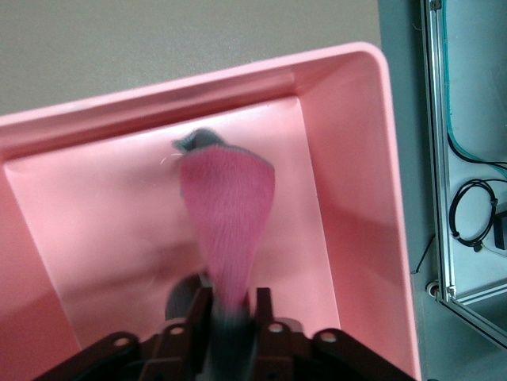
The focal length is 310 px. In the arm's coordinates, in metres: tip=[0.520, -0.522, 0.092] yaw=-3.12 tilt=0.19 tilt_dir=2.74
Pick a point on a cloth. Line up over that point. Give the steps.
Cloth: at (230, 214)
Where the gripper would land: (235, 303)
Gap right in the image ≈ -0.001 m
Gap up in the image ≈ 0.051 m
Image right, in the arm's axes = (cos(yaw), sin(yaw)) = (cos(-3.12), sin(-3.12)) = (-1.000, -0.022)
Image up, in the arm's axes = (-sin(yaw), cos(yaw)) = (0.022, -1.000)
Move = gap right × image right + gap up × image up = -0.001 × (-1.000, -0.022) + 0.051 × (0.022, -1.000) = (0.002, -0.051) m
New position = tip + move = (0.520, -0.522) + (0.002, -0.051) = (0.522, -0.573) m
Distance to move = √(0.002² + (-0.051)²) = 0.051 m
Already lined up (within 0.02 m)? 0.051 ≥ 0.02, so no
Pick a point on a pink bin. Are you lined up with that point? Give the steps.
Pink bin: at (379, 159)
Where the gripper would land: (235, 303)
Gap right in the image ≈ 0.081 m
Gap up in the image ≈ 0.074 m
Image right, in the arm's axes = (cos(yaw), sin(yaw)) = (cos(-3.12), sin(-3.12)) = (-1.000, -0.022)
Image up, in the arm's axes = (-sin(yaw), cos(yaw)) = (0.022, -1.000)
Move = gap right × image right + gap up × image up = 0.081 × (-1.000, -0.022) + 0.074 × (0.022, -1.000) = (-0.079, -0.076) m
New position = tip + move = (0.520, -0.522) + (-0.079, -0.076) = (0.441, -0.598) m
Distance to move = √((-0.079)² + (-0.076)²) = 0.110 m
Lined up (within 0.02 m)? 0.110 ≥ 0.02, so no
